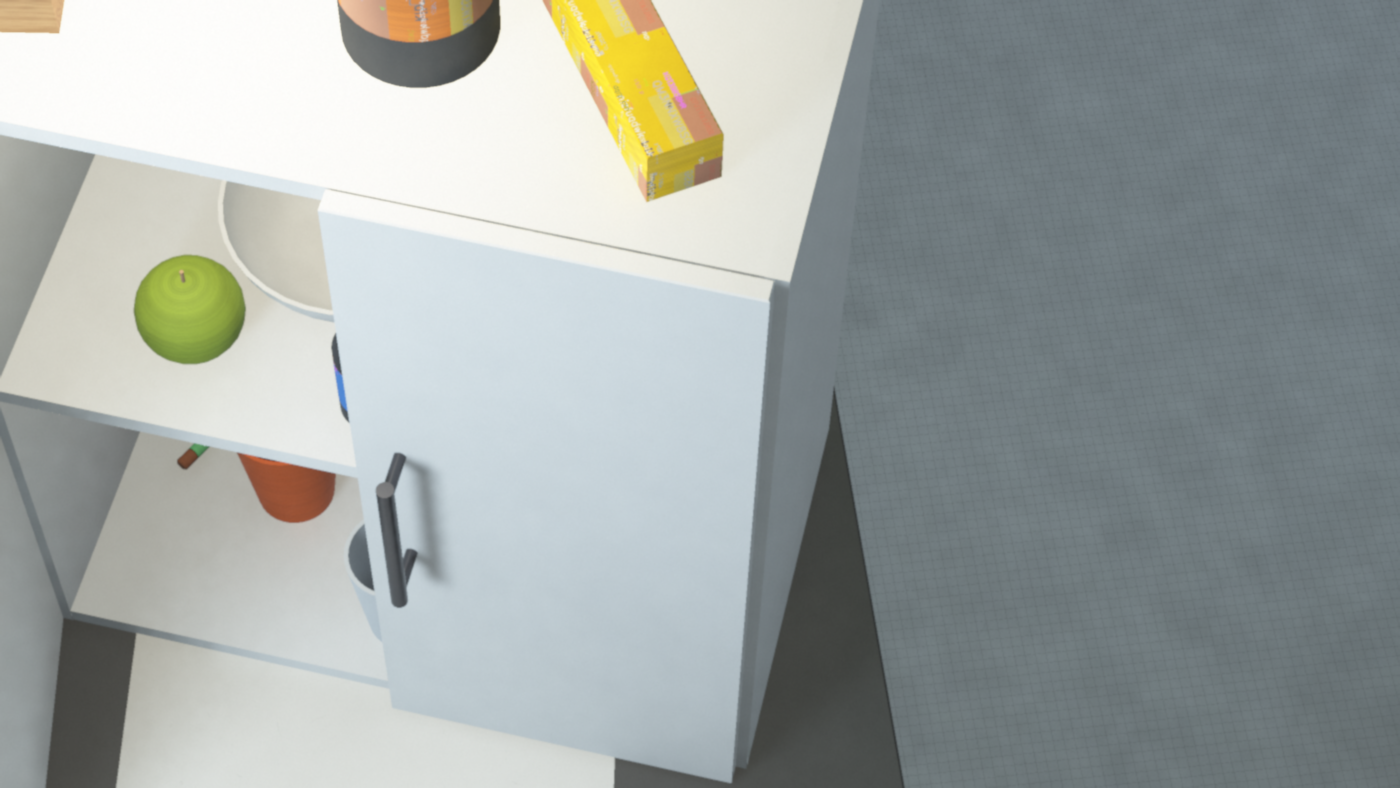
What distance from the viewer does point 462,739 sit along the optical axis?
203.4cm

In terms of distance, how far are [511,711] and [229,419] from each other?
32.3 centimetres

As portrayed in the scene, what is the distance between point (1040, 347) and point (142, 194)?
1.62 m

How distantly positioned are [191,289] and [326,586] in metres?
0.36

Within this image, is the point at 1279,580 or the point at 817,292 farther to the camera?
the point at 1279,580

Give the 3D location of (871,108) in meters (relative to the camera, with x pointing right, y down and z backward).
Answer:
(0.206, -0.343, -3.511)

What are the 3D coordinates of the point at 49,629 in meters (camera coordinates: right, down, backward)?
(-0.450, 0.163, -2.022)

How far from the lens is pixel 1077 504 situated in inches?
127.05

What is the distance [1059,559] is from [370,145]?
5.763 feet

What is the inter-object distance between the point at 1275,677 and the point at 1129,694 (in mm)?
160

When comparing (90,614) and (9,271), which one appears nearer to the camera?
(9,271)

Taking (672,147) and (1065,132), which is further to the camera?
(1065,132)

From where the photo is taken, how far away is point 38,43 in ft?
5.21

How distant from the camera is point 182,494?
211.7 centimetres

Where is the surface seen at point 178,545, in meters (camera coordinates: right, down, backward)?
(-0.374, 0.109, -2.095)

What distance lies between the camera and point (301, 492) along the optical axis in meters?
2.06

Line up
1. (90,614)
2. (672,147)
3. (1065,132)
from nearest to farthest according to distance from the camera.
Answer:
(672,147) → (90,614) → (1065,132)

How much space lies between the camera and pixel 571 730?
200.6cm

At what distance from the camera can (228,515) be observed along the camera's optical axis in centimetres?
210.9

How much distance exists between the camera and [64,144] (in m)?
1.56

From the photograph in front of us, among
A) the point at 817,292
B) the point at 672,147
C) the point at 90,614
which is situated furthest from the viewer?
the point at 90,614

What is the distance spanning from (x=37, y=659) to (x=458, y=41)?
64.6 centimetres

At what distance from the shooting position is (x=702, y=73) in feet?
5.21
